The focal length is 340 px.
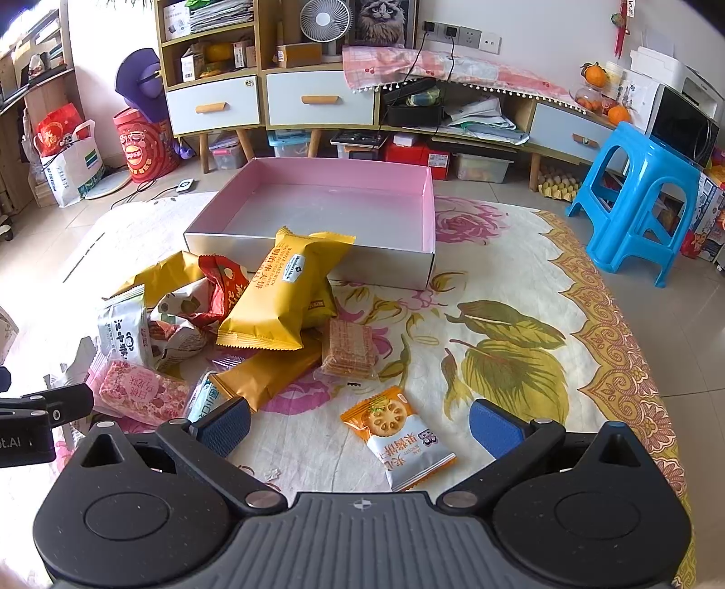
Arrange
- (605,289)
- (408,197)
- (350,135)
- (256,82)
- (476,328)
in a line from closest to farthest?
(476,328), (605,289), (408,197), (256,82), (350,135)

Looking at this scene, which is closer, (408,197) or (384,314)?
(384,314)

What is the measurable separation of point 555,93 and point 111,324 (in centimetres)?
132.4

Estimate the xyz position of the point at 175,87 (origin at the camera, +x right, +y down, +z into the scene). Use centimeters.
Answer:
(-66.8, -82.3, 83.3)

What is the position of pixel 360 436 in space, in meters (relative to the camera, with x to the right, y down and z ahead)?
(-0.003, 0.079, 0.219)

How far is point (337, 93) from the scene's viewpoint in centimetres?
90.3

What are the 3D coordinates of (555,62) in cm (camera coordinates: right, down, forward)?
(76.9, -103.8, 88.6)

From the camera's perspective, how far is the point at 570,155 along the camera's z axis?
3.181 ft

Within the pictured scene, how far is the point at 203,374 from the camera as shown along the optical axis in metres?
0.229

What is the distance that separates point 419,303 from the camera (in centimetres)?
30.5

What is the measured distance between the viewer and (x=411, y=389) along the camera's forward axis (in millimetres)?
248

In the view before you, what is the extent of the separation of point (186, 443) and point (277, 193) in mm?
413

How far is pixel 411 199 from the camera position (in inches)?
16.77

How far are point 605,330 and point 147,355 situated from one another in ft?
1.423

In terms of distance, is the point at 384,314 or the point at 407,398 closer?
the point at 407,398

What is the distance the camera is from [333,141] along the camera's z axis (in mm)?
1051

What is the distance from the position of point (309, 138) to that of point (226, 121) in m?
0.311

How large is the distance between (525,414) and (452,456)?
7.5cm

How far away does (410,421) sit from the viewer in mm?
219

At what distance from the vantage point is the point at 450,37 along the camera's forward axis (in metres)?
0.891

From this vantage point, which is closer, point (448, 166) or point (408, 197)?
point (408, 197)

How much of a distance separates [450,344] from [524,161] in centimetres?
122.9

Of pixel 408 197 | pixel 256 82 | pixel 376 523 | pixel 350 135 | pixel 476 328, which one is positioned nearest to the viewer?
pixel 376 523
